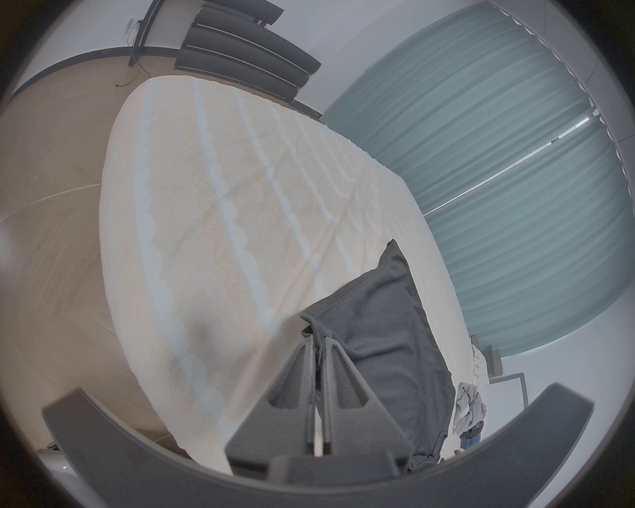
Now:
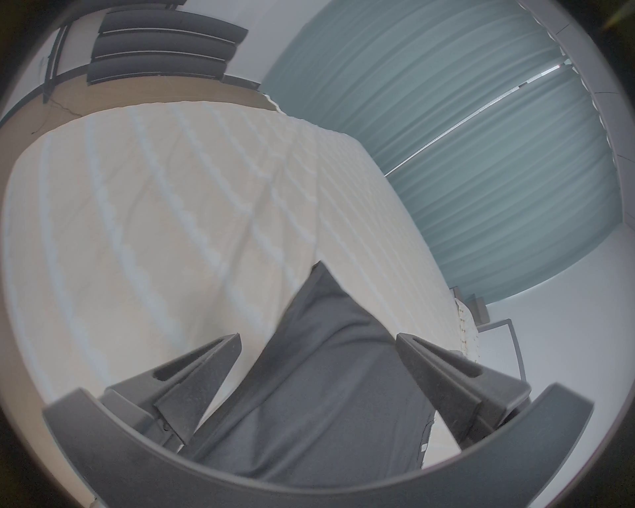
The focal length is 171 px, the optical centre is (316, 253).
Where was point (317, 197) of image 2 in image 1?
[380, 209]
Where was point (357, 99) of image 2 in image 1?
[405, 144]
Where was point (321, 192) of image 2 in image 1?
[382, 208]
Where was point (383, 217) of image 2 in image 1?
[420, 245]
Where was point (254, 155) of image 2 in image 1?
[344, 167]
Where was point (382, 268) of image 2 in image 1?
[420, 280]
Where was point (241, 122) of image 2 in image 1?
[333, 142]
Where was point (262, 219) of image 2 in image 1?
[352, 206]
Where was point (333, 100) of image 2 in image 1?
[384, 142]
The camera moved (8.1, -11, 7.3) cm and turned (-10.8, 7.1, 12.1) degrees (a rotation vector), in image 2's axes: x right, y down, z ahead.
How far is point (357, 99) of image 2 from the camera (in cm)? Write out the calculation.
Match in image 1: (405, 144)
Lens distortion: too large to triangulate
Depth by eye ≈ 108.5 cm
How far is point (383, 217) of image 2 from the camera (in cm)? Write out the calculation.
Match in image 1: (420, 245)
Lens distortion: too large to triangulate
Depth by eye ≈ 60.0 cm
